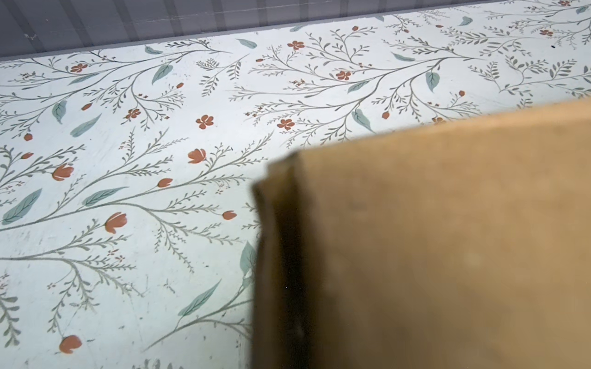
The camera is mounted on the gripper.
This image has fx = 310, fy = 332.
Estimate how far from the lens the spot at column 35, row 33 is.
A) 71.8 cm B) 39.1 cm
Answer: B) 39.1 cm
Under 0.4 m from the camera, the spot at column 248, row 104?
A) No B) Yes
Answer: B) Yes
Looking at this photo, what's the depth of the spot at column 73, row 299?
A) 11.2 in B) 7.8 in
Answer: B) 7.8 in
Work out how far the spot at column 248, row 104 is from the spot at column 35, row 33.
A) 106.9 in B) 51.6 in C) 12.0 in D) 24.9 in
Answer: C) 12.0 in
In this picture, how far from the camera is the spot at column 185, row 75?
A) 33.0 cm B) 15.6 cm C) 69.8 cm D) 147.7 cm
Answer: A) 33.0 cm
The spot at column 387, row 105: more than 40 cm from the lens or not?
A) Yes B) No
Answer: B) No
